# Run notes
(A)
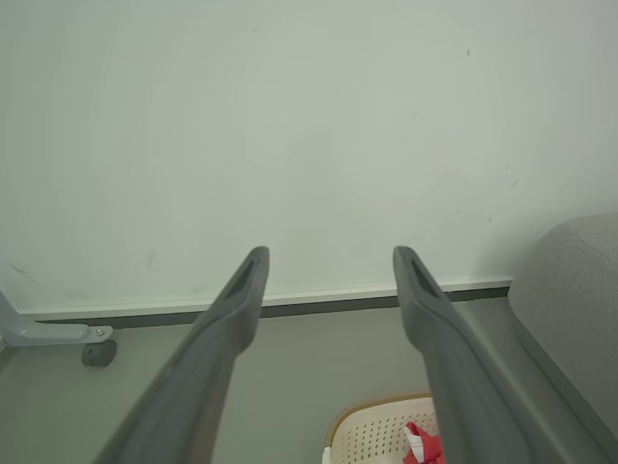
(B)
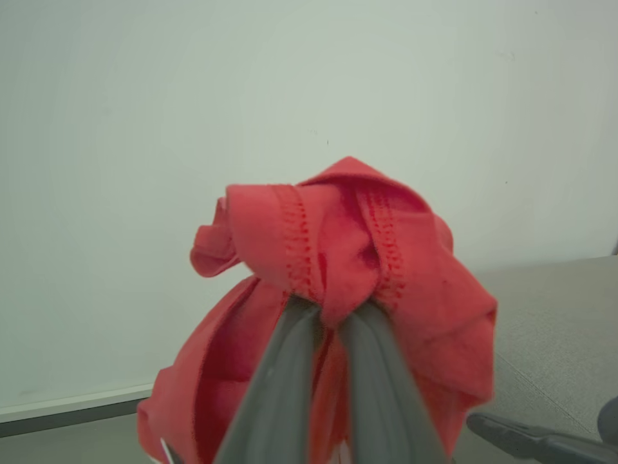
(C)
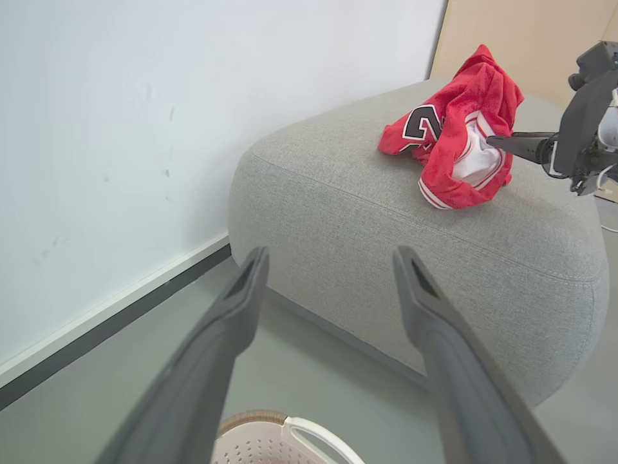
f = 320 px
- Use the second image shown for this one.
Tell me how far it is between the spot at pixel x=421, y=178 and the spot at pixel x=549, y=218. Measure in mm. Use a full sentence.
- The spot at pixel x=421, y=178 and the spot at pixel x=549, y=218 are 557 mm apart.
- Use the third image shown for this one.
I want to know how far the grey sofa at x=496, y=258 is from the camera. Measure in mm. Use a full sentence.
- From the lens, the grey sofa at x=496, y=258 is about 330 mm away.
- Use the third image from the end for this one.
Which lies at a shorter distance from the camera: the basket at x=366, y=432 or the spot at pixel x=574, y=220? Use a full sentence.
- In the depth comparison of the basket at x=366, y=432 and the spot at pixel x=574, y=220, the closer one is the basket at x=366, y=432.
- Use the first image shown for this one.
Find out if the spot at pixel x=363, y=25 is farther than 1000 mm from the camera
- no
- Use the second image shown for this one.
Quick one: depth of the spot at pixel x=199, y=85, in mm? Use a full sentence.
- Along the camera's viewing axis, the spot at pixel x=199, y=85 is 494 mm out.
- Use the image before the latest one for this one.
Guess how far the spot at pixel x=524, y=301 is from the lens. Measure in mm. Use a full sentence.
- Measured from the camera, the spot at pixel x=524, y=301 is 589 mm away.
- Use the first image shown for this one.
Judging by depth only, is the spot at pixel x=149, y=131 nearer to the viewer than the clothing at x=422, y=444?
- no
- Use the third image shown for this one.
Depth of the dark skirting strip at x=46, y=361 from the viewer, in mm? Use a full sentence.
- The dark skirting strip at x=46, y=361 is at a depth of 462 mm.
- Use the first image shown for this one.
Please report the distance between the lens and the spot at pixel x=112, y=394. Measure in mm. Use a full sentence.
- The z-distance from the camera to the spot at pixel x=112, y=394 is 596 mm.
